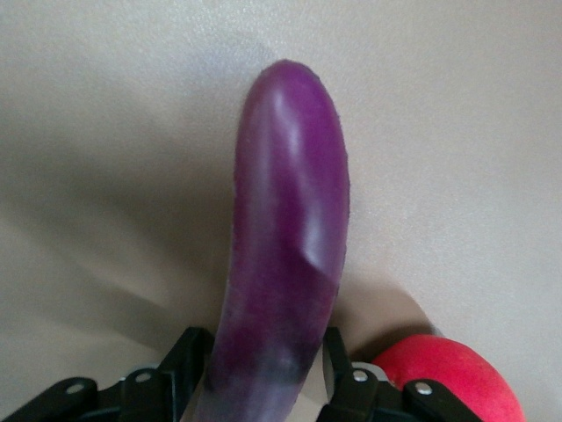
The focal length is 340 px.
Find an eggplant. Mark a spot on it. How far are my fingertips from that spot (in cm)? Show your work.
Where the fingertips would meet: pixel (262, 343), depth ≈ 16.4 cm
Eggplant: pixel (291, 178), depth ≈ 9.7 cm
Ahead = object depth - fingertip depth = 9.7 - 16.4 = -6.7 cm
Right of the fingertips ≈ 1.3 cm
Down from the fingertips ≈ -7.3 cm
Distance = √(ahead² + right² + down²) = √((-6.7)² + 1.3² + (-7.3)²) = 10.0 cm
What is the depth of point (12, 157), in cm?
11.1
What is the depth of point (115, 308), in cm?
13.9
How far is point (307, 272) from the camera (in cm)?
10.5
